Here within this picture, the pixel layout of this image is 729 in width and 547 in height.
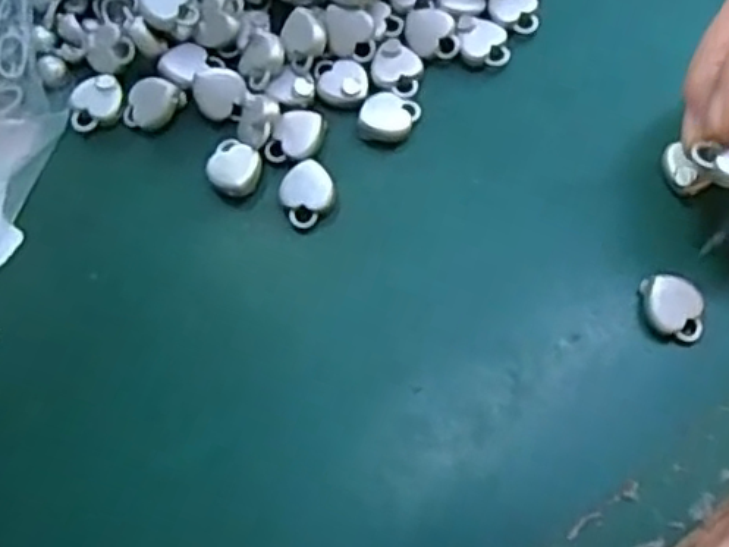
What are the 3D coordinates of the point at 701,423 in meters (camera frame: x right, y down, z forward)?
(0.094, 0.042, 0.236)

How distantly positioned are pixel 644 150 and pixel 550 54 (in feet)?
0.15

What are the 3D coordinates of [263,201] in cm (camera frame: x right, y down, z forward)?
(-3.1, -2.2, 26.8)

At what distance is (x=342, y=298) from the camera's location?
0.26 m

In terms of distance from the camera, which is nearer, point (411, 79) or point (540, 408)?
point (540, 408)

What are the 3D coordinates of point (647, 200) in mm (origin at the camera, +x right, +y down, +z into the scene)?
(89, -23, 262)

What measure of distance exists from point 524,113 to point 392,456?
0.12m

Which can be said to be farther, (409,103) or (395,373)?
(409,103)

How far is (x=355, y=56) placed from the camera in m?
0.28

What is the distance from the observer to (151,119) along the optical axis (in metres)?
0.28

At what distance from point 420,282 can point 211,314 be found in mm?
62

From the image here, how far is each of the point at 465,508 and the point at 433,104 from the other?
0.13 metres

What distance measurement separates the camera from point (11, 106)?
0.923 feet

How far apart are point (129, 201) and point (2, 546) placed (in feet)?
0.34

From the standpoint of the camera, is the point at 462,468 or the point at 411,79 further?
the point at 411,79

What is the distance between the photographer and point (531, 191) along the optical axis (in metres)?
0.26

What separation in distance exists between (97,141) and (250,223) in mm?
59

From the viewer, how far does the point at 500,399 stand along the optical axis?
0.24 m

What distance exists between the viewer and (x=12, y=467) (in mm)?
243

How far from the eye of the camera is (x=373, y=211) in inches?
10.47

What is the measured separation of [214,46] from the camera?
282mm
